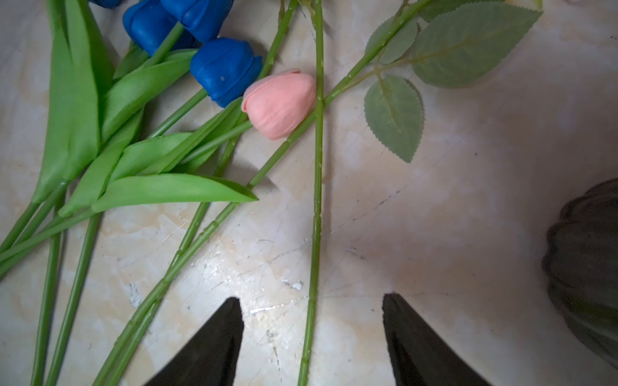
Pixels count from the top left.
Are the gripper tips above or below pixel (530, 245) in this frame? Below.
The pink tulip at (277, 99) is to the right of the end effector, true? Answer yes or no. No.
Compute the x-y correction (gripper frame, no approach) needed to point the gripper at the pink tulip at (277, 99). Left 2.0 cm, up 7.6 cm.
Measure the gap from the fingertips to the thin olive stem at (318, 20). Approx. 16.1 cm.
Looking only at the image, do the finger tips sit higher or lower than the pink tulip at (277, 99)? Lower.
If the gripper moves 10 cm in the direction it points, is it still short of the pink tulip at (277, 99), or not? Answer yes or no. No.
